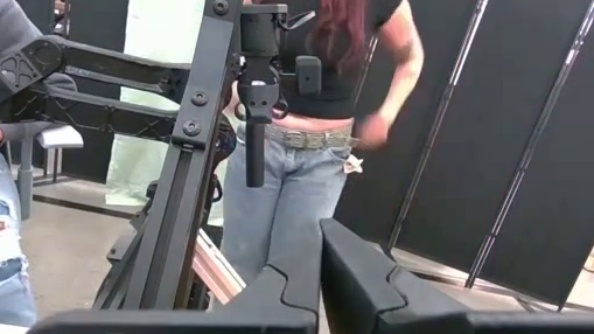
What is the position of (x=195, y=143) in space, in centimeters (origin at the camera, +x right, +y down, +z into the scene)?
(-5.7, -1.3, 20.7)

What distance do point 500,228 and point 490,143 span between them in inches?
20.93

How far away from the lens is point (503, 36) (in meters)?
2.01

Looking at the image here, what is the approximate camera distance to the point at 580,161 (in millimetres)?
2139

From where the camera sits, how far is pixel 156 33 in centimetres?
206.3

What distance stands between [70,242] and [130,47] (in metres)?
1.11

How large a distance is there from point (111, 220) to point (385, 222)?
1.66m

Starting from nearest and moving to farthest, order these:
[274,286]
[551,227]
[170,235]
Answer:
[274,286] < [170,235] < [551,227]

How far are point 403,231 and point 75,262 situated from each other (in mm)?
1850

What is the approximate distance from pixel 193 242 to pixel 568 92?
7.924 ft

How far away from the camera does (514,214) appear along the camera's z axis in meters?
2.27

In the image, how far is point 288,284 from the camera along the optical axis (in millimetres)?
66

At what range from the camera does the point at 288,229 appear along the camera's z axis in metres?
1.08

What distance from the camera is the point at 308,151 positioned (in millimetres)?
1031

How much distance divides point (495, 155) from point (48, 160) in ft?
9.22

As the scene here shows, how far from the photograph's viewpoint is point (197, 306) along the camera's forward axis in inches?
12.93

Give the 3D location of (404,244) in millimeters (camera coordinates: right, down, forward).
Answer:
(686, 498, 2451)

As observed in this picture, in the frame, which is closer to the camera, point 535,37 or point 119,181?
point 535,37

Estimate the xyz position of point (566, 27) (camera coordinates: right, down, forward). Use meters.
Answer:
(1.375, -0.713, 1.964)

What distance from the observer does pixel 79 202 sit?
2.22 metres

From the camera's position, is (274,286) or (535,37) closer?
(274,286)

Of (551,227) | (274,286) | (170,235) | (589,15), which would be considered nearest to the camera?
(274,286)

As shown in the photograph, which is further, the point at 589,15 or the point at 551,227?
the point at 551,227
